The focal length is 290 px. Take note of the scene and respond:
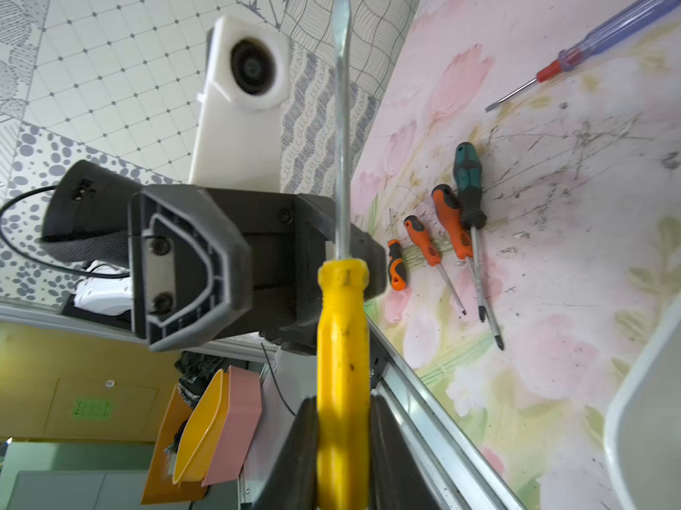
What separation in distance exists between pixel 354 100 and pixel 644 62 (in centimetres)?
53.4

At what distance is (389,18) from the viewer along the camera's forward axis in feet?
2.152

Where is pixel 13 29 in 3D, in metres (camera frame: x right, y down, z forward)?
(-0.531, -0.341, 0.455)

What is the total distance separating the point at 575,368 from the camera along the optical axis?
8.90 inches

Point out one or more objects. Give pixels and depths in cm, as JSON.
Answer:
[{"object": "yellow screwdriver", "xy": [343, 353], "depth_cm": 7.6}]

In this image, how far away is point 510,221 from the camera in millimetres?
305

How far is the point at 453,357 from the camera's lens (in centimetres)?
32.1

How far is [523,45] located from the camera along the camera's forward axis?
35.0cm

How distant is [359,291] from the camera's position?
0.083 meters

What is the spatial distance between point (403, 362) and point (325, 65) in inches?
23.63

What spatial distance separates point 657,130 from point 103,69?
2.524 feet

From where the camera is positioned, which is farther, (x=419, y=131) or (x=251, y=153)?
(x=419, y=131)

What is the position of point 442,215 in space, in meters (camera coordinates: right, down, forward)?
(0.127, -0.046, 0.355)

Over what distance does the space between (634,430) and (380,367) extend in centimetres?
28.1

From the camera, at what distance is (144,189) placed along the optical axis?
0.114 meters

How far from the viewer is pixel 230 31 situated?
122mm

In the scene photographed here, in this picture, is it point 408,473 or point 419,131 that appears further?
point 419,131

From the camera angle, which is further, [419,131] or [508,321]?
[419,131]
